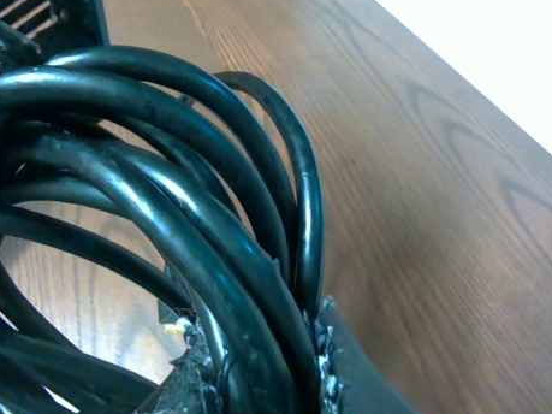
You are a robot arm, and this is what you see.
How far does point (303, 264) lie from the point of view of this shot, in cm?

9.5 centimeters.

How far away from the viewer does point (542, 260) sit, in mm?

451 millimeters.

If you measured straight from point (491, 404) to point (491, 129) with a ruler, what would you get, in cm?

37.6 centimeters.

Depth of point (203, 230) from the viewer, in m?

0.076 meters.

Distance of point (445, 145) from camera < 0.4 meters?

No.

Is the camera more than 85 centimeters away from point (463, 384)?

No.

